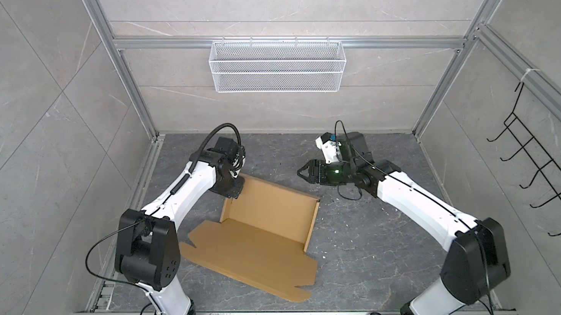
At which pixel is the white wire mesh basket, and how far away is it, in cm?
(235, 66), 91.9 cm
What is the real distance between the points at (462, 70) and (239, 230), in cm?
98.0
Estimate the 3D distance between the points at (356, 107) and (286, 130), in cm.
31.9
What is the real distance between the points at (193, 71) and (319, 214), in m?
0.701
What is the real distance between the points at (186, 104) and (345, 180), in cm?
74.8
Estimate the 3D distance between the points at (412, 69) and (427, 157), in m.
0.409
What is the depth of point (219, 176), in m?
0.659
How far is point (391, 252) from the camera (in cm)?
89.4
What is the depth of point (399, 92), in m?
1.118
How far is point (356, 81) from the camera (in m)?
1.069
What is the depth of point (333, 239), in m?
0.924
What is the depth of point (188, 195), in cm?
54.4
